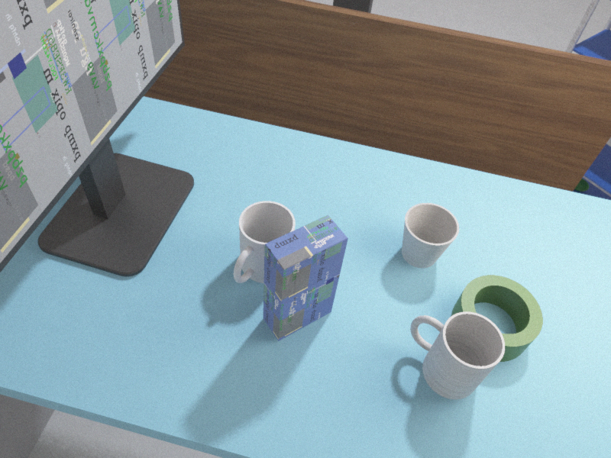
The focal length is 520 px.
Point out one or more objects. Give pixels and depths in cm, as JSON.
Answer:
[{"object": "mug", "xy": [261, 229], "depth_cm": 78.3}, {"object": "monitor", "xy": [72, 122], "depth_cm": 63.4}, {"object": "cup", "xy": [429, 230], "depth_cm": 81.7}]

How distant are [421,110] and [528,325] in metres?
0.58

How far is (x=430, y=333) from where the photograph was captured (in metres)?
0.73

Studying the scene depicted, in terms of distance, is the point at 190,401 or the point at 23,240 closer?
the point at 23,240

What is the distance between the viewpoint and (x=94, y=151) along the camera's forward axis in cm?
70.0

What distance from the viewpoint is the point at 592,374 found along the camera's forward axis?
0.71 meters

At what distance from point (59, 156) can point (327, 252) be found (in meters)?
0.34

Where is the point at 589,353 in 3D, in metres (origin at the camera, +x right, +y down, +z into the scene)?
(0.401, 0.176, 0.734)

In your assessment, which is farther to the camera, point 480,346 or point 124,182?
point 124,182

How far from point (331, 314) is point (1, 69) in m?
0.49

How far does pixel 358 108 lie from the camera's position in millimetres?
1160

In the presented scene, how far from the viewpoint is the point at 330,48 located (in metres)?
1.06

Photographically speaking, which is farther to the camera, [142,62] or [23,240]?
[142,62]

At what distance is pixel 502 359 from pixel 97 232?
61.4 centimetres

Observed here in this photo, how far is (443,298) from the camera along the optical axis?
0.77m

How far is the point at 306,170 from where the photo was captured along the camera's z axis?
3.008 feet

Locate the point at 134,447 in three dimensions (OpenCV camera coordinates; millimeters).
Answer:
(-471, 604, 1437)

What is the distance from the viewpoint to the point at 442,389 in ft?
2.19
